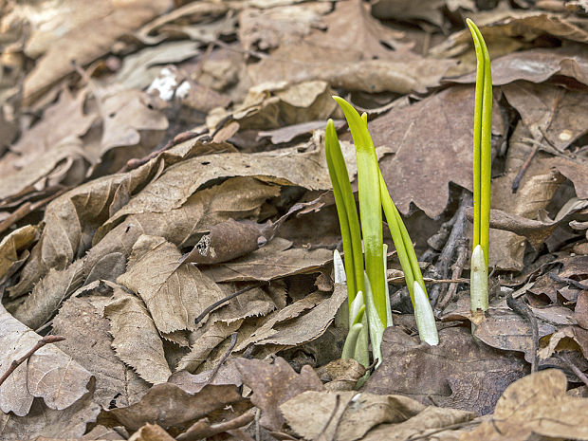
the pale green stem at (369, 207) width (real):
6mm
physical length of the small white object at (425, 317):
21mm
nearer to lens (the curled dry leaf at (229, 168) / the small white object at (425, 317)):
the small white object
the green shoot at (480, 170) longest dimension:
86mm
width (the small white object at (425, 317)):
6mm
